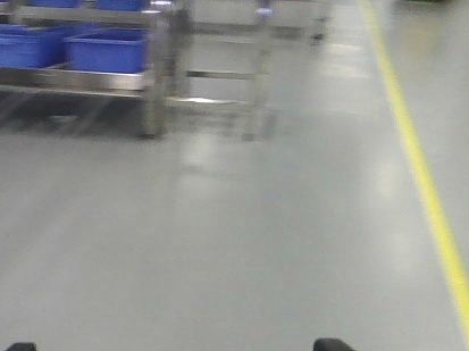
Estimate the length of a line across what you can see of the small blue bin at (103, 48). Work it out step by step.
Physical size ~ 37.9 cm
Endpoints: (66, 47), (144, 51)
Size in the image = sqrt((144 - 66)**2 + (51 - 47)**2) = 78 px
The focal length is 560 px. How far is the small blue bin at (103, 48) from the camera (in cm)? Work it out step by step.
Depth = focal length * physical size / size in the image = 560 * 37.9 / 78 = 272.1 cm
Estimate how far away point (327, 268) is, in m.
1.936
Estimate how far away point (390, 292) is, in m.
1.819
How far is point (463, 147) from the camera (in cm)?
288.3
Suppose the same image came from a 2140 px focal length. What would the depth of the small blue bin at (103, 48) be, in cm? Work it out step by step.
Depth = focal length * physical size / size in the image = 2140 * 37.9 / 78 = 1039.8 cm
